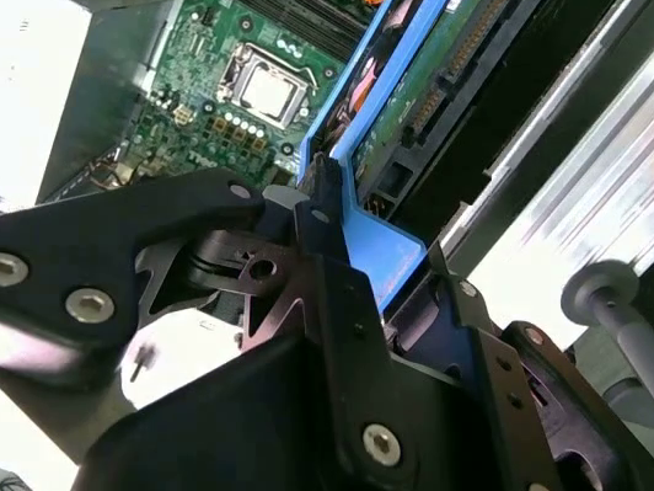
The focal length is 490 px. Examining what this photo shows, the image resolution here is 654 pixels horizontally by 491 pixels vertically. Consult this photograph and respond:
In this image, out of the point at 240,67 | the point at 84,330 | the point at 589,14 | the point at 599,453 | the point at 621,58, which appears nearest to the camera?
the point at 84,330

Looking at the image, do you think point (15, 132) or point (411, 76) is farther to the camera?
point (15, 132)

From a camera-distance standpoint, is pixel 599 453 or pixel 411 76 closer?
pixel 599 453

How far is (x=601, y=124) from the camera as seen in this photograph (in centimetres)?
43.5

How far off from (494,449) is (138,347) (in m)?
0.540

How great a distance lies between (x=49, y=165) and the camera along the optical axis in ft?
0.964

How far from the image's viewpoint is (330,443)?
0.063m

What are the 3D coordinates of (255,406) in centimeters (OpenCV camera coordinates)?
(-1.0, 2.3, 6.8)

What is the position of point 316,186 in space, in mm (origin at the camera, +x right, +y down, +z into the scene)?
(-3, -17, 137)

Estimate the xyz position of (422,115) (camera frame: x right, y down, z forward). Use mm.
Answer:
(26, -35, 130)

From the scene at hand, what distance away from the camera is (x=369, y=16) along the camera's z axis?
0.366m

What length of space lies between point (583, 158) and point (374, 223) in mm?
401

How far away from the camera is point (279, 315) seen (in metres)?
0.099

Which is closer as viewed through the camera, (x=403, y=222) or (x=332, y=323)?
(x=332, y=323)

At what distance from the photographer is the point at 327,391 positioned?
0.226ft

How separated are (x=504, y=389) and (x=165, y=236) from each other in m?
0.067

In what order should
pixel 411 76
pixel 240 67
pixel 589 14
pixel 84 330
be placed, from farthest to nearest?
pixel 240 67 > pixel 411 76 > pixel 589 14 > pixel 84 330

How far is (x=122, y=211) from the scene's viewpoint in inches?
3.37

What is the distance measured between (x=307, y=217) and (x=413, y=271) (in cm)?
4.0

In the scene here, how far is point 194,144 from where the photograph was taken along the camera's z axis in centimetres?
41.9

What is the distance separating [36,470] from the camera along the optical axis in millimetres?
65

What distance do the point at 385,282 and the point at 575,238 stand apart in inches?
16.82

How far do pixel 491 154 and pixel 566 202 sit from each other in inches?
15.33
